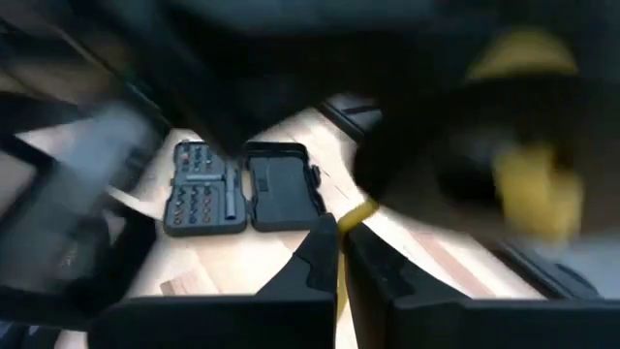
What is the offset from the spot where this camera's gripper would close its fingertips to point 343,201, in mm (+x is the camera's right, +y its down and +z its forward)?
(34, 15, 325)

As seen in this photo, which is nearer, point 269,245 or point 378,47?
point 378,47

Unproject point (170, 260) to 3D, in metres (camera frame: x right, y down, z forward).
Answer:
(-0.146, 0.087, 0.325)

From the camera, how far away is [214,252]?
0.340m

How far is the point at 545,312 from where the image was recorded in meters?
0.036

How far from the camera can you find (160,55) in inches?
2.82

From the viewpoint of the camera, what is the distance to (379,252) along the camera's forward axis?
0.254ft

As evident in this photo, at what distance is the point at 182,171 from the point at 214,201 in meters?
0.069

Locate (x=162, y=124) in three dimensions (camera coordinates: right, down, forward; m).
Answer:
(-0.042, -0.015, 0.088)

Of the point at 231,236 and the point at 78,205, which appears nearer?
the point at 78,205

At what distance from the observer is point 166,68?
74 mm

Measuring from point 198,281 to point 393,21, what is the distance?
307 mm

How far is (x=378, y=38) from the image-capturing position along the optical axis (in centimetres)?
7.4

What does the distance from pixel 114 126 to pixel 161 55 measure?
1.03 inches

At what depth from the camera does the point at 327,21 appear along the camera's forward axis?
73 mm

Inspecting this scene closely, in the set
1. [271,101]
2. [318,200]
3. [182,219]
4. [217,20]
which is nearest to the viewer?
[217,20]

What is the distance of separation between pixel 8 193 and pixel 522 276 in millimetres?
465

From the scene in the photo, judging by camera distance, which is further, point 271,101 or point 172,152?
point 172,152

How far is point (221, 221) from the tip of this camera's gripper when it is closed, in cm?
27.0

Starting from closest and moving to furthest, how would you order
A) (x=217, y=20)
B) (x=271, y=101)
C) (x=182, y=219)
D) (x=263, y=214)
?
(x=217, y=20) < (x=271, y=101) < (x=182, y=219) < (x=263, y=214)

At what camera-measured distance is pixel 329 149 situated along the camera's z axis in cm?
52.4

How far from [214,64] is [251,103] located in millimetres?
16

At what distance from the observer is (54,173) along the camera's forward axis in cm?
7.5

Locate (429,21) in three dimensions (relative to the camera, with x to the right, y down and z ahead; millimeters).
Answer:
(27, -35, 71)

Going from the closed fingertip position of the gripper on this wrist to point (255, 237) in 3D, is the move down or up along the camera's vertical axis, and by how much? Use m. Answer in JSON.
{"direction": "down", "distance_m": 0.052}

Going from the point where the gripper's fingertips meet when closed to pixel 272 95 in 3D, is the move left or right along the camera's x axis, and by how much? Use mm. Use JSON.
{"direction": "left", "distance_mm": 22}

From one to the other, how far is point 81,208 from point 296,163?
0.404 m
